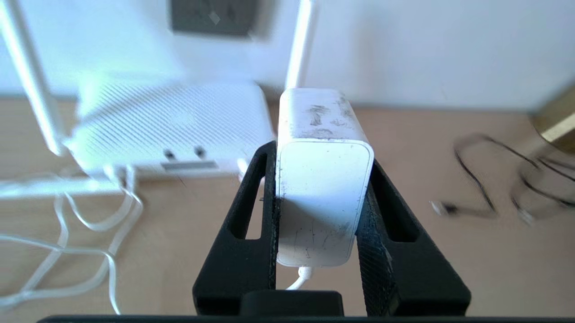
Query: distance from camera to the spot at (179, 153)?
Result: 320 millimetres
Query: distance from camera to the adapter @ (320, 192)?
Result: 96 millimetres
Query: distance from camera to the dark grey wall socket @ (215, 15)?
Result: 299 millimetres
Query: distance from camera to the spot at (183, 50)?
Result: 327 millimetres
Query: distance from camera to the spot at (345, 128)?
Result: 94 millimetres
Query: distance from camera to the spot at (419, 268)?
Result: 70 millimetres
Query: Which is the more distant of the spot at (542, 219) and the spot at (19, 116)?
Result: The spot at (542, 219)
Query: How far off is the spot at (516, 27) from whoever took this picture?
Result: 442 millimetres
